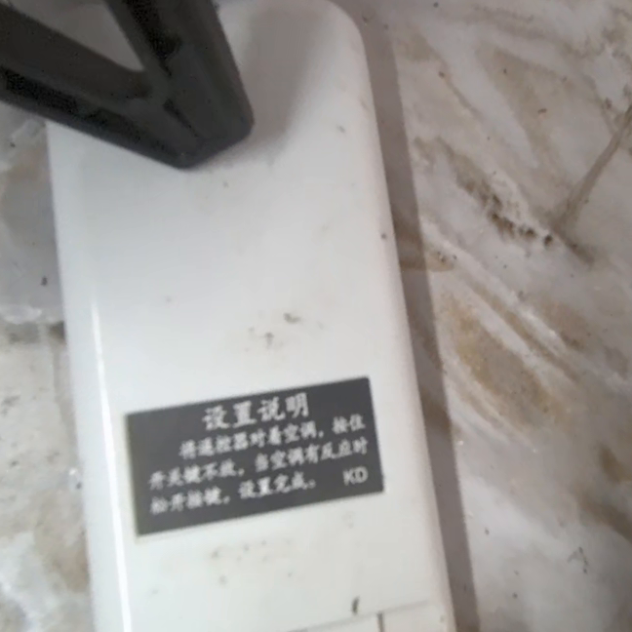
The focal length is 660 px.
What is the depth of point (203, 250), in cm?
10.3
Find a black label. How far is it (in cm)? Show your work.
Pixel: (277, 450)
Endpoints: (131, 475), (376, 435)
Apparent size = √((376 − 131)² + (475 − 435)²) = 248 px
True size ≈ 3.6 cm
Depth = focal length × true size ÷ apparent size = 660 × 3.6 ÷ 248 = 9.6 cm
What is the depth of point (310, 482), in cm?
10.0
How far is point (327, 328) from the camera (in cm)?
10.4
